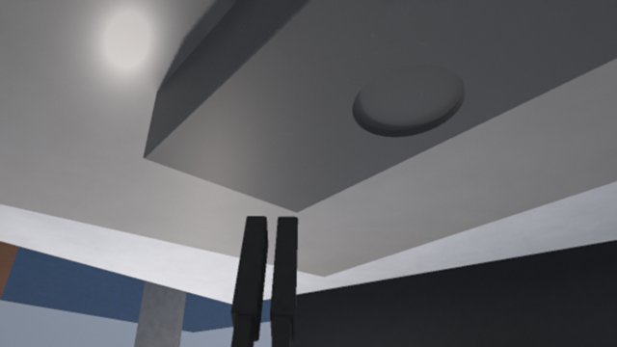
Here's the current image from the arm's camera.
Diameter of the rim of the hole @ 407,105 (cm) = 4.3
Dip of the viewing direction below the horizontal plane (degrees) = 30
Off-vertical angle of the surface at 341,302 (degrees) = 0
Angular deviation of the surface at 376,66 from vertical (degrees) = 90
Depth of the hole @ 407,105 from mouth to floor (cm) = 0.4
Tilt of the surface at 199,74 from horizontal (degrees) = 90
